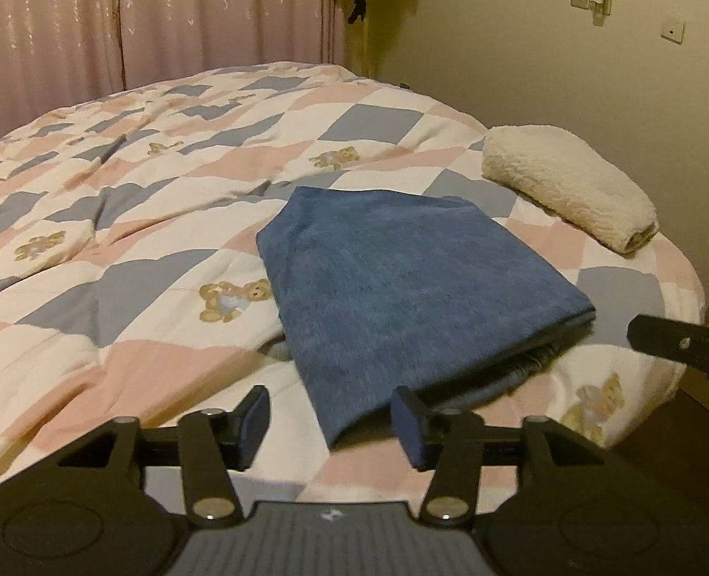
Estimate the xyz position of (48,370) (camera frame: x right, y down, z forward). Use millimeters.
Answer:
(-253, 68, 254)

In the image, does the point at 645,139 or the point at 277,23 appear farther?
the point at 277,23

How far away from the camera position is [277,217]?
39.9cm

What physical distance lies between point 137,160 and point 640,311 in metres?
0.808

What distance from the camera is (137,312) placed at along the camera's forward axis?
325 mm

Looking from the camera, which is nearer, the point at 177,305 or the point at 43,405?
the point at 43,405

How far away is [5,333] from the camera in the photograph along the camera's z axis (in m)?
0.275

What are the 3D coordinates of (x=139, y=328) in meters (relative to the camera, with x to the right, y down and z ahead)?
(-0.185, 0.034, 0.307)

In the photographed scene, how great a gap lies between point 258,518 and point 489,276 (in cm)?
32.7

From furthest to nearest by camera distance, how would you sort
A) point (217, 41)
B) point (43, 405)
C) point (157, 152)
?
point (217, 41) > point (157, 152) > point (43, 405)

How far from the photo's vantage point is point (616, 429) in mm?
275

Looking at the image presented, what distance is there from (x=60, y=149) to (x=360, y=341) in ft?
2.853

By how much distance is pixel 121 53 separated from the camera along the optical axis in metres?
1.363

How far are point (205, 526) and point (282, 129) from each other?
731 mm

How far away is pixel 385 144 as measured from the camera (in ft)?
2.195

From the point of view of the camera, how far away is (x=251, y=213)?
1.488ft

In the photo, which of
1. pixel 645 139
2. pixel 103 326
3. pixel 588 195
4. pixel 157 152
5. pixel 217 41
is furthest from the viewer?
pixel 217 41

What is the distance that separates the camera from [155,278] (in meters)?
0.360

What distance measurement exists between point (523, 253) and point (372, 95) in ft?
1.805

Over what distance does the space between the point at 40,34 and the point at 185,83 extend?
3.101ft

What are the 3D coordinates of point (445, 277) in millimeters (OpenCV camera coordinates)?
(80, -9, 345)

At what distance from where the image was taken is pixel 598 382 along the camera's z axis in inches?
11.17

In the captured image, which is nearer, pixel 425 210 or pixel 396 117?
pixel 425 210
